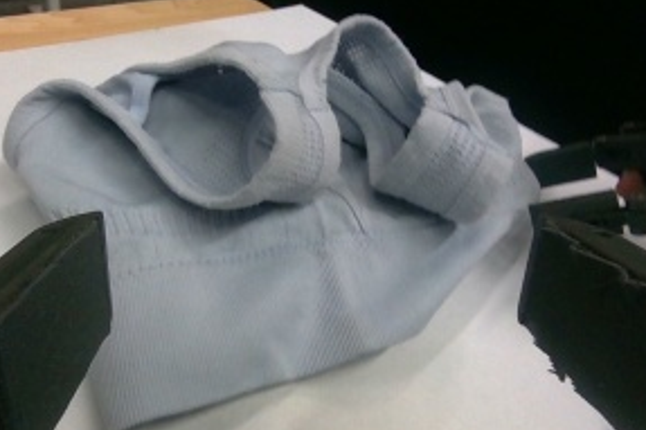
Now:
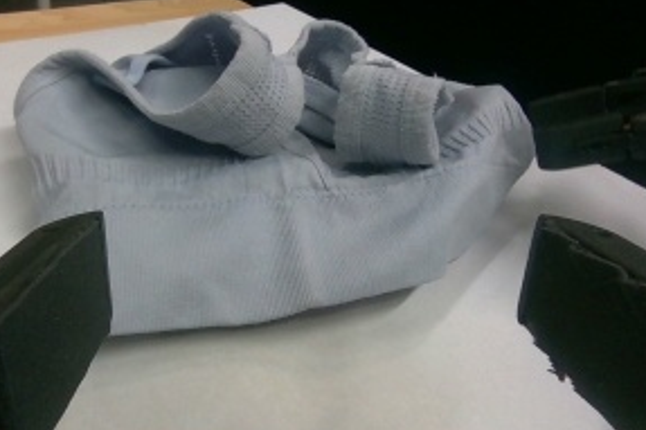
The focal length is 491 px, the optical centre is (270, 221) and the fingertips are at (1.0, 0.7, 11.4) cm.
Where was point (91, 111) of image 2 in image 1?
[92, 143]
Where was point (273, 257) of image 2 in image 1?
[318, 305]
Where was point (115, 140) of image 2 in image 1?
[126, 177]
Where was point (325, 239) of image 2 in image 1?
[368, 283]
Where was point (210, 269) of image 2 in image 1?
[251, 322]
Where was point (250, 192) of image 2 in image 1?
[292, 238]
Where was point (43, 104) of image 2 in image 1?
[40, 143]
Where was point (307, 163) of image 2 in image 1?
[343, 206]
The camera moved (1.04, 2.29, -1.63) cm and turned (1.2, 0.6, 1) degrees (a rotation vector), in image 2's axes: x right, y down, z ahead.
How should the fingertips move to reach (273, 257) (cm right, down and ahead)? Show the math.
In image 1: (318, 305)
Lens distortion: small
Without the rotation = (318, 305) rotated by (-1.2, -0.6, -1) degrees = (315, 315)
Shift in y = 315 - 257 = 58 px
Pixels from centre = 315 - 221 = 94 px
Depth = (focal length * move down - pixels from centre * move ahead) / shift = (491 * 2.29 - 94 * (-1.63)) / 58 = (1124.39 - (-153.22)) / 58 = 1277.61 / 58 = 22.0 cm
Right of the camera = (x - centre x) * depth / focal length = (273 - 270) * 22.0 / 491 = 0.1 cm
Down from the camera = (y - centre y) * depth / focal length = (257 - 221) * 22.0 / 491 = 1.6 cm
Offset = (right, down, depth) - fingertips = (0.1, 1.6, 22.0) - (1.0, 0.7, 11.4) = (-0.9, 0.9, 10.6) cm
Between the fingers? no
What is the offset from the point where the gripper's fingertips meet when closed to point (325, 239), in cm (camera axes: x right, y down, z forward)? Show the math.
In image 1: (368, 283)
Lens distortion: small
Without the rotation = (368, 283) rotated by (-1.2, -0.6, -1) degrees = (364, 292)
Shift in y = 292 - 239 = 53 px
Pixels from centre = 292 - 221 = 71 px
Depth = (focal length * move down - pixels from centre * move ahead) / shift = (491 * 2.29 - 71 * (-1.63)) / 53 = (1124.39 - (-115.73)) / 53 = 1240.12 / 53 = 23.4 cm
Right of the camera = (x - centre x) * depth / focal length = (325 - 270) * 23.4 / 491 = 2.6 cm
Down from the camera = (y - centre y) * depth / focal length = (239 - 221) * 23.4 / 491 = 0.9 cm
Offset = (right, down, depth) - fingertips = (2.6, 0.9, 23.4) - (1.0, 0.7, 11.4) = (1.6, 0.2, 12.0) cm
Between the fingers? no
